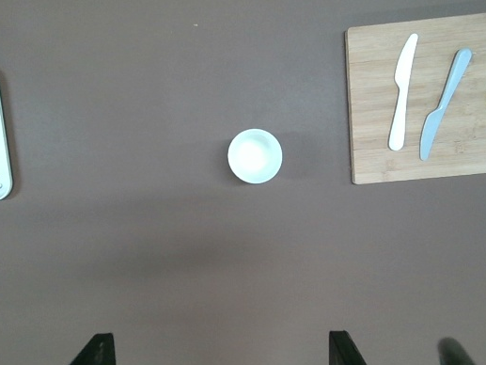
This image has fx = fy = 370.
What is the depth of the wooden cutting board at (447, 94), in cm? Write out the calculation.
Real size ≈ 24.0 cm
Endpoints: (441, 18), (455, 175)
Apparent size = √((455 - 441)² + (175 - 18)²) = 158 px
Depth = focal length · real size / apparent size = 370 · 24.0 / 158 = 56.2 cm
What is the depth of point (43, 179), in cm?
60.6
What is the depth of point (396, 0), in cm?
54.9
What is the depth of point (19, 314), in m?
0.65
